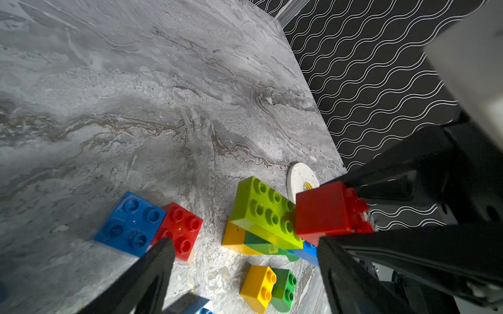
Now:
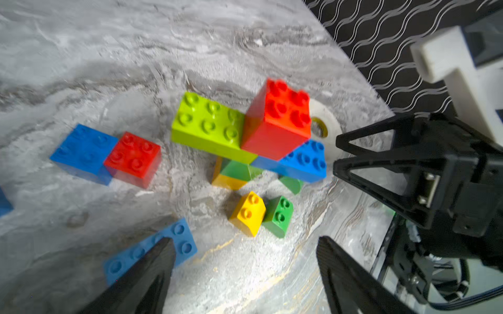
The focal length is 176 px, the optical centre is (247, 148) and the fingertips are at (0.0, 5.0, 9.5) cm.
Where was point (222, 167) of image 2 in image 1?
[245, 238]
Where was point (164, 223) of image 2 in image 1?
[182, 302]
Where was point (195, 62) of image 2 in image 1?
[221, 113]
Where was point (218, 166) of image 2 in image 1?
[238, 235]
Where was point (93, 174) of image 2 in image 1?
[133, 254]
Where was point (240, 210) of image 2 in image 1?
[260, 290]
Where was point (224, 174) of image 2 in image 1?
[245, 245]
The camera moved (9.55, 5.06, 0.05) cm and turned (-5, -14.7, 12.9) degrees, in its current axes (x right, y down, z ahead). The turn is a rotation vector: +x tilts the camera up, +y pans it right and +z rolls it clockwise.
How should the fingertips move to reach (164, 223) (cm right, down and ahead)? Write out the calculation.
Same point in image 1: (182, 302)
Lens distortion: small
Corrected for the turn = (182, 302) rotated by (5, 14.7, -12.9) degrees = (262, 277)
Shift in x = 262 - 164 = 98 px
Pixels from centre = 262 - 247 = 15 px
Depth = (focal length * move right - pixels from centre * move ahead) / shift = (176 * 9.55 - 15 * 0.05) / 98 = (1680.8 - 0.75) / 98 = 1680.05 / 98 = 17.1 cm
Right of the camera ≈ -8.1 cm
Down from the camera ≈ 6.8 cm
From the fingertips = (right, down, depth) - fingertips = (-8.1, 6.8, 17.1) - (0.0, 5.0, 9.5) = (-8.1, 1.8, 7.6) cm
Between the fingers? no
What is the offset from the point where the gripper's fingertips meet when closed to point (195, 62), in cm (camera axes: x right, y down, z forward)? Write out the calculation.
Same point in image 1: (221, 113)
Lens distortion: small
Corrected for the turn = (221, 113) rotated by (5, 14.7, -12.9) degrees = (257, 99)
Shift in x = 257 - 195 = 62 px
Pixels from centre = 257 - 247 = 10 px
Depth = (focal length * move right - pixels from centre * move ahead) / shift = (176 * 9.55 - 10 * 0.05) / 62 = (1680.8 - 0.5) / 62 = 1680.3 / 62 = 27.1 cm
Right of the camera ≈ -8.0 cm
Down from the camera ≈ -12.4 cm
From the fingertips = (right, down, depth) - fingertips = (-8.0, -12.4, 27.1) - (0.0, 5.0, 9.5) = (-8.0, -17.4, 17.6) cm
Between the fingers? no
